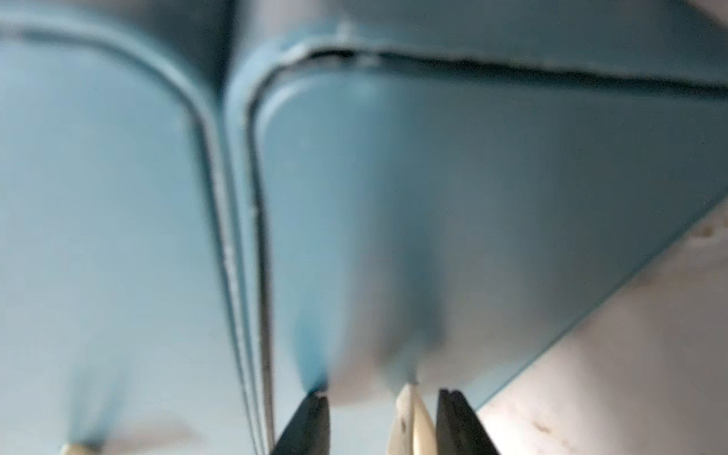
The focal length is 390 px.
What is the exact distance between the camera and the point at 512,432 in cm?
12.6

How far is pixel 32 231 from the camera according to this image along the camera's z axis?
0.050 meters

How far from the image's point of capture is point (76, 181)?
4.6 cm

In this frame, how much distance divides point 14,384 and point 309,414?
53mm

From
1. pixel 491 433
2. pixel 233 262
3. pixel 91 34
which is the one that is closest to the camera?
pixel 91 34

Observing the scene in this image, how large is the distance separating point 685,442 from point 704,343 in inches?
0.73

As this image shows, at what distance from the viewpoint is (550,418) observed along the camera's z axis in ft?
0.352

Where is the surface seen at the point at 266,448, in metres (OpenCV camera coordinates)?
(-0.028, 0.060, 0.120)

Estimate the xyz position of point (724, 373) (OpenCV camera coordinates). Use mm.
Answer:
(60, 22, 63)

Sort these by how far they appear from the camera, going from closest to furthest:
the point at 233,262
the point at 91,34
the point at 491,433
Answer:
1. the point at 91,34
2. the point at 233,262
3. the point at 491,433

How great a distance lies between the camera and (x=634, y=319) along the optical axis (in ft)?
0.258

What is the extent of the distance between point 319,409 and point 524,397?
66 millimetres

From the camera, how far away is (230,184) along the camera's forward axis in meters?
0.050

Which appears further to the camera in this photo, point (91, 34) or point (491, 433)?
point (491, 433)

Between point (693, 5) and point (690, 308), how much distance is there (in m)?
0.049

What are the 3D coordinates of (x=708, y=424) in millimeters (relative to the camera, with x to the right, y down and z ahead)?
(60, 32, 66)

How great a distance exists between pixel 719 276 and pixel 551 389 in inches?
2.17

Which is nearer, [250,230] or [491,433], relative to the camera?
[250,230]

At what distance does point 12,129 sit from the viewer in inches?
1.62

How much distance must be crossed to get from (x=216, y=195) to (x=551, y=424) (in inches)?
4.14

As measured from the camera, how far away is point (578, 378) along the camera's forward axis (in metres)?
0.096

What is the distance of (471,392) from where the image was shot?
11.9cm
